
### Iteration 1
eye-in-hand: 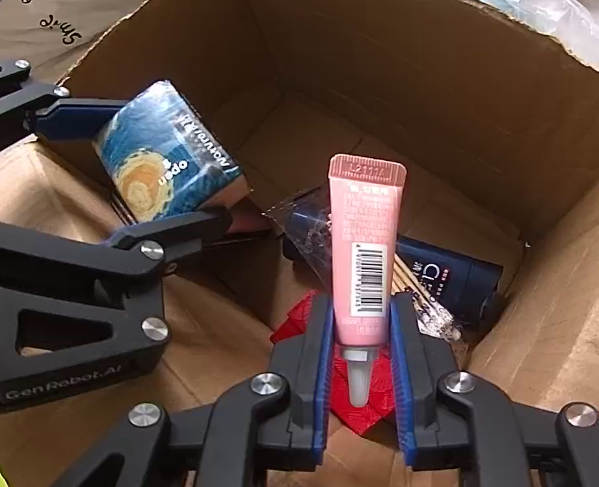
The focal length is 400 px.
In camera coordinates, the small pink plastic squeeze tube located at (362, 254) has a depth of 11.6 cm.
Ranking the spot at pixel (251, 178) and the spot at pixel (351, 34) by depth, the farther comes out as the spot at pixel (251, 178).

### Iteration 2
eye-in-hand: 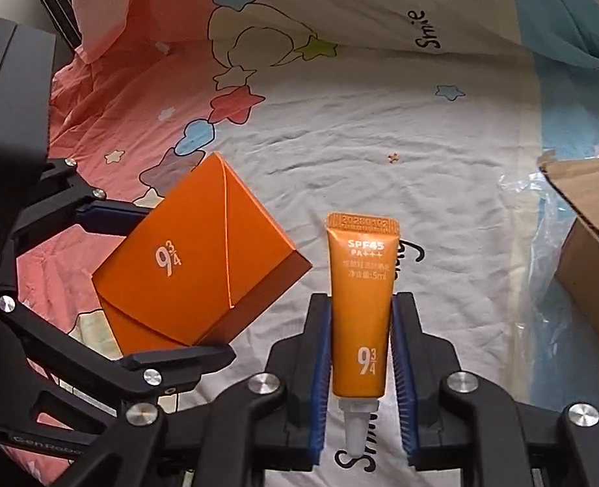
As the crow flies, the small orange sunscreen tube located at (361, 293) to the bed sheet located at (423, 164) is 31.3 cm.
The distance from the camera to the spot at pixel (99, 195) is 19.2 cm.
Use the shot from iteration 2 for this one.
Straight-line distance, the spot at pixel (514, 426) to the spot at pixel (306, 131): 43.3 cm.
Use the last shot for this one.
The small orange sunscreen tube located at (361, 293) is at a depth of 11.7 cm.
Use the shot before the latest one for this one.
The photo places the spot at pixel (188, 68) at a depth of 23.3 cm.
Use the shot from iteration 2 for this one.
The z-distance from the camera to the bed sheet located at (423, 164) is 39.4 cm.
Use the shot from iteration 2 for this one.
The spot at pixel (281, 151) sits 45.5 cm from the camera.
